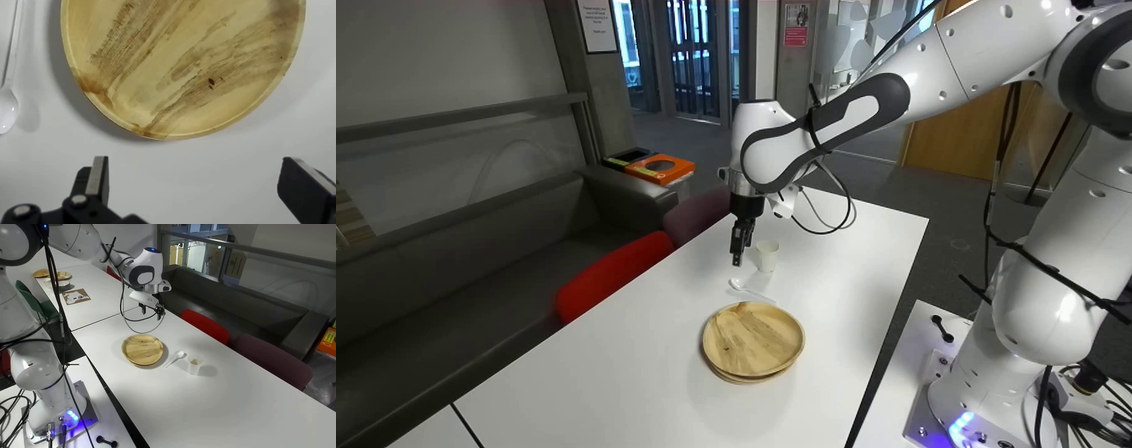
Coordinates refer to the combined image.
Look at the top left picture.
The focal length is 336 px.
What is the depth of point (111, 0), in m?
0.362
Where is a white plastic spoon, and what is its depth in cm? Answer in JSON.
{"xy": [2, 111], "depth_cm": 42.5}
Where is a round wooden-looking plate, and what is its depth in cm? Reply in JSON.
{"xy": [191, 47], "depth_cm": 37.9}
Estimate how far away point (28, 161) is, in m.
0.458
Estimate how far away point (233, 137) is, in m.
0.469
